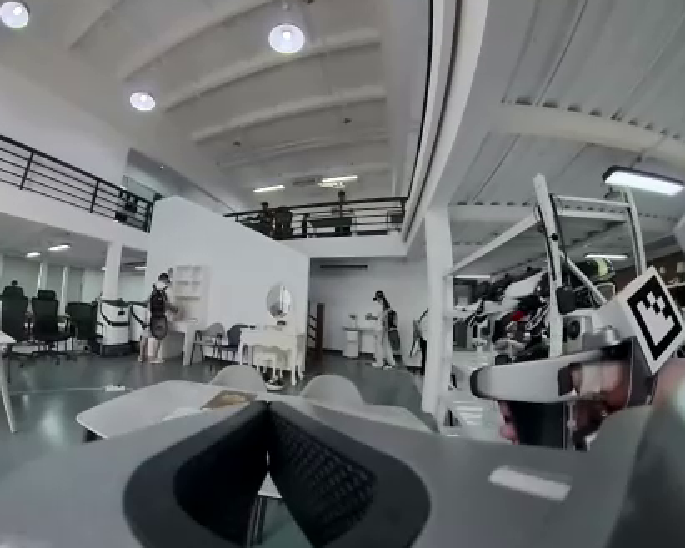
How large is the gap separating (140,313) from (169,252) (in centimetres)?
147.9

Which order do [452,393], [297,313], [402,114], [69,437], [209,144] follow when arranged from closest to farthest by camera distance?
1. [69,437]
2. [452,393]
3. [297,313]
4. [402,114]
5. [209,144]

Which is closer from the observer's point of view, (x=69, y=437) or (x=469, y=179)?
(x=69, y=437)

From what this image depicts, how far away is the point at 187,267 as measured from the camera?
429.0 centimetres

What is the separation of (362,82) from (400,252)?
4027 mm

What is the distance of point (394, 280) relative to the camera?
20.505ft

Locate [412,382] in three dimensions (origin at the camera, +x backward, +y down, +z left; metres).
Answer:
(-4.229, 1.820, -1.257)

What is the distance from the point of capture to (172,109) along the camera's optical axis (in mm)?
4866

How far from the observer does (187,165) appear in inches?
238.17

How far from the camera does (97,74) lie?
279.0cm

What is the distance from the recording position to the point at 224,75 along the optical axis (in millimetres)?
4328

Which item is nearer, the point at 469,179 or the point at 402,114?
the point at 469,179

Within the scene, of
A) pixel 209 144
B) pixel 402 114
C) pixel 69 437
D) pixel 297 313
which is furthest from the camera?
pixel 209 144

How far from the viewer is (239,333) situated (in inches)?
156.58

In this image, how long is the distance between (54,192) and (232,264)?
3786mm

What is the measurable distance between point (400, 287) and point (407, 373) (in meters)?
2.125

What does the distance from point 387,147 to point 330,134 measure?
72.25 inches

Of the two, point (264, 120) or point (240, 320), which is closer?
point (240, 320)

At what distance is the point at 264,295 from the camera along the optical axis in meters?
4.177

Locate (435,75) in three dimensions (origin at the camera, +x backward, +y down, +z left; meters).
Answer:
(-1.519, -1.333, -0.719)

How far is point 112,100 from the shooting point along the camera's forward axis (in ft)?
10.967

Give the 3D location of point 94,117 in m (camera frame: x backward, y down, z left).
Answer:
(-3.025, -3.444, 4.811)

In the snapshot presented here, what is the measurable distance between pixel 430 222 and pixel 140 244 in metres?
5.747
